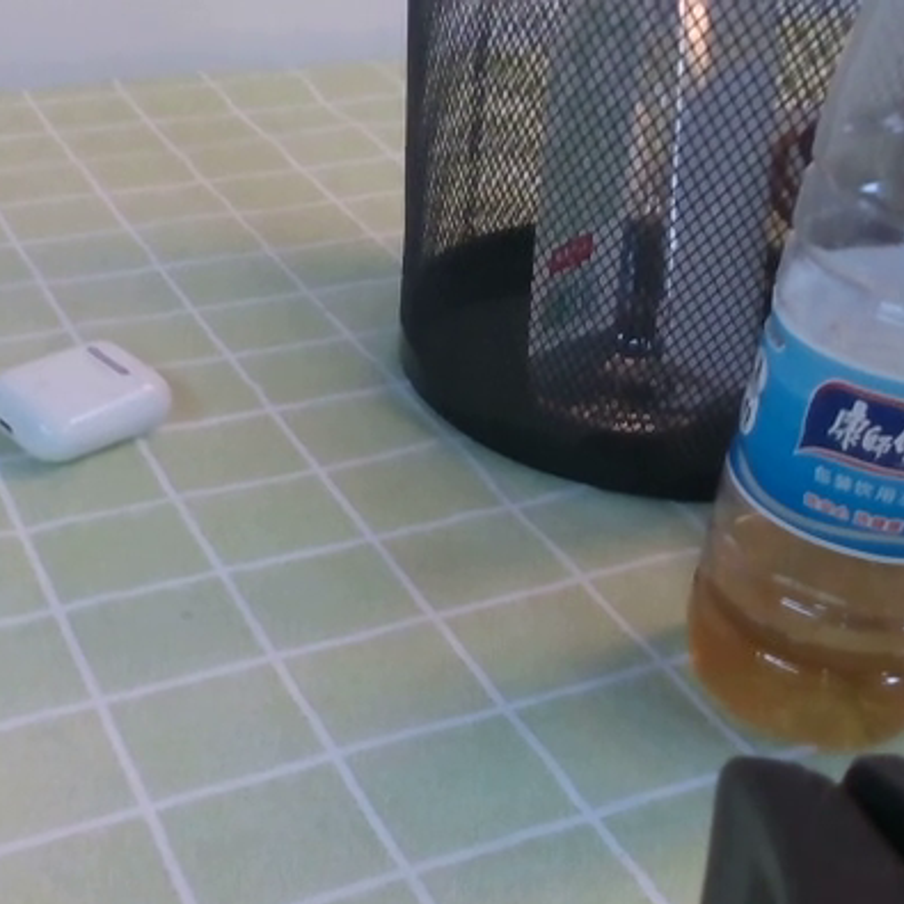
Q: Where along the depth axis is the small white rounded case, counting from the camera? (Unit: centimetres) Answer in JSON.
A: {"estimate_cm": 43.7}
Q: How wide does the small white rounded case measure? (Unit: centimetres) Answer in JSON.
A: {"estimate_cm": 5.3}
Q: Compute the depth of the wastebasket in camera coordinates. (Unit: centimetres) Answer in JSON.
A: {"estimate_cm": 41.3}
Q: What's the distance between the small white rounded case @ x=78, y=401 and the wastebasket @ x=603, y=252? (Unit: centimetres) Answer in JSON.
A: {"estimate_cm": 16.7}
